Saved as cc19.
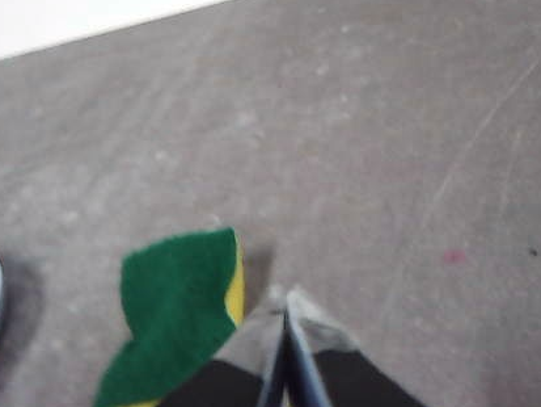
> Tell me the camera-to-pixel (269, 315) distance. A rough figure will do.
12cm.
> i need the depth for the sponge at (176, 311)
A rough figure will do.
28cm.
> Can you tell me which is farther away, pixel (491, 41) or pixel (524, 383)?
Pixel (491, 41).
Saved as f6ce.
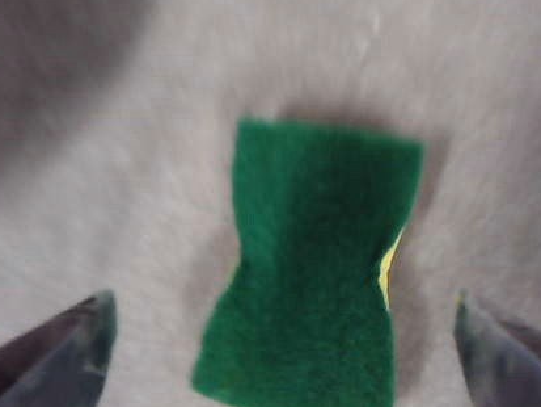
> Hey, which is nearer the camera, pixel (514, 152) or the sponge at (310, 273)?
The sponge at (310, 273).
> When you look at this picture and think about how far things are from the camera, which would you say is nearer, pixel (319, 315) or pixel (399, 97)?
Pixel (319, 315).
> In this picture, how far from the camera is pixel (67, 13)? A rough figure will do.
26cm.
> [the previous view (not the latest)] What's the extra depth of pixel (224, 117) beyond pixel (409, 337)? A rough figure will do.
24cm.
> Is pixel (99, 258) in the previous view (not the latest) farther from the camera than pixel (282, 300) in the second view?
Yes.
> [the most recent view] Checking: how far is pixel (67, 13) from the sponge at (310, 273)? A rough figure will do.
16cm.
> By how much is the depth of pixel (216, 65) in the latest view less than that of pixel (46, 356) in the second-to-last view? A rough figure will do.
9cm.
